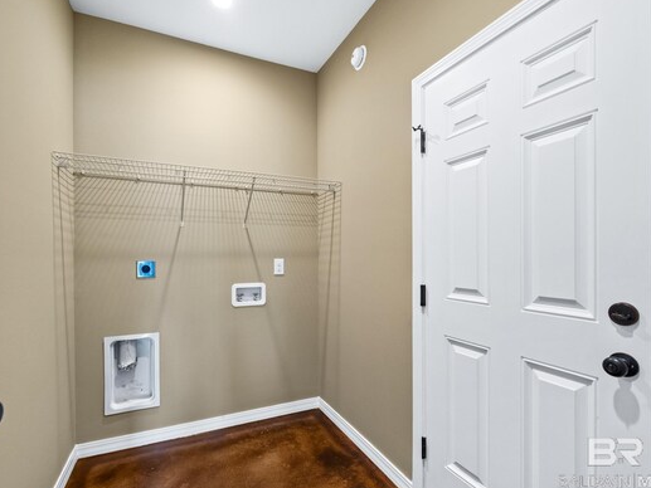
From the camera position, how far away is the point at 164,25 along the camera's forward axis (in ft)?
6.77

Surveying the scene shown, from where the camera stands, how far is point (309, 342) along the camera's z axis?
2.53 metres

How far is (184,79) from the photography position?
2188mm

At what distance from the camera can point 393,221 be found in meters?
1.78

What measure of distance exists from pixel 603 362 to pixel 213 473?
6.17ft

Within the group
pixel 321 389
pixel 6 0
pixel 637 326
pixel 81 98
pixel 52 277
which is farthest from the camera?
pixel 321 389

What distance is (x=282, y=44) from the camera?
229cm

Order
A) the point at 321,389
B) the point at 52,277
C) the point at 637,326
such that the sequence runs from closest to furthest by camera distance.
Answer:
the point at 637,326 < the point at 52,277 < the point at 321,389

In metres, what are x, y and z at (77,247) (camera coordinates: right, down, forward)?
(-1.50, 0.02, 1.87)

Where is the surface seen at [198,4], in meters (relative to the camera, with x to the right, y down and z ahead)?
(-0.76, -1.41, 1.90)

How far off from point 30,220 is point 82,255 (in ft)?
2.08

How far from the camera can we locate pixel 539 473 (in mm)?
1094

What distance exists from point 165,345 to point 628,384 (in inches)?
87.7

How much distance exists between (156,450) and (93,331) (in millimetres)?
842

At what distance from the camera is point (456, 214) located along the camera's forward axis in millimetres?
1398

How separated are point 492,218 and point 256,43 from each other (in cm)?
199

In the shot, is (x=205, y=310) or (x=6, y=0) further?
(x=205, y=310)

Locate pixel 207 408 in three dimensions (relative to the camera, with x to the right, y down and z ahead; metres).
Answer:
(-0.83, 1.14, 2.17)

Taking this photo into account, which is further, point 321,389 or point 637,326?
point 321,389

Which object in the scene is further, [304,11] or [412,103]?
[304,11]

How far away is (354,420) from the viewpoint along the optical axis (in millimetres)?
2086

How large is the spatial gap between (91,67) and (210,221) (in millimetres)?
1168

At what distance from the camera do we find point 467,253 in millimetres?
1350
